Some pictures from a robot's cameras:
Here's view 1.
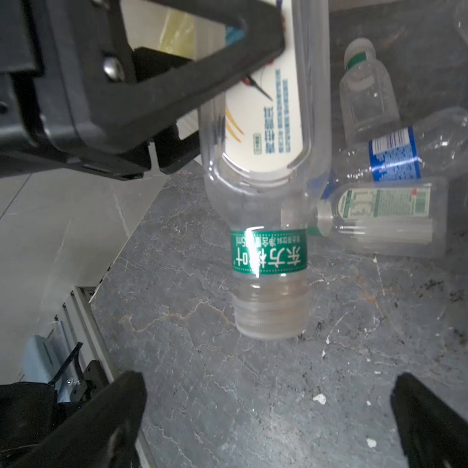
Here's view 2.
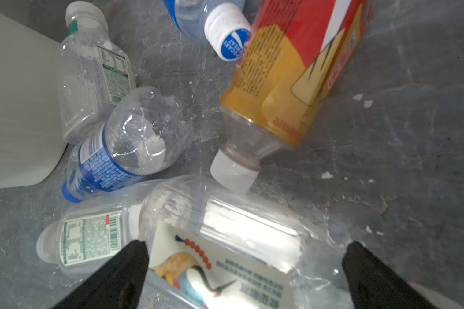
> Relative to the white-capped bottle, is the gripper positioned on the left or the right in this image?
Right
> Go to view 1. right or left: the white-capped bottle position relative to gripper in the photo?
Right
